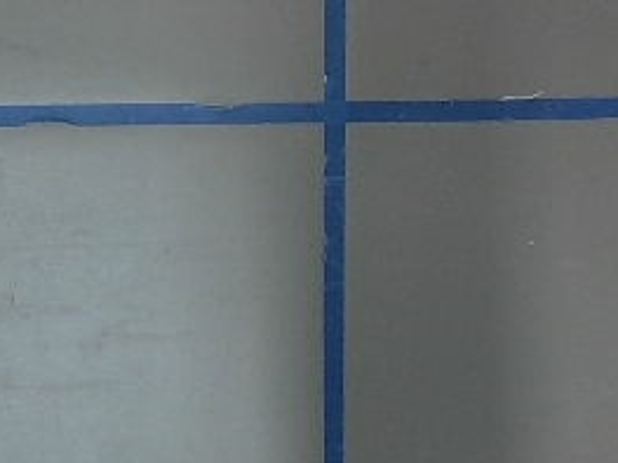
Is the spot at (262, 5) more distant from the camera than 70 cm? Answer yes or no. no
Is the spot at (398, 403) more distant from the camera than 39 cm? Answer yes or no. yes
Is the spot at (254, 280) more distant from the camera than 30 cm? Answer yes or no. yes
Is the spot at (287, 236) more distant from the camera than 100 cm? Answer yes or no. no
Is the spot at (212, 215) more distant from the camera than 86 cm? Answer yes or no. no
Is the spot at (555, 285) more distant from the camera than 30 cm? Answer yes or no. yes
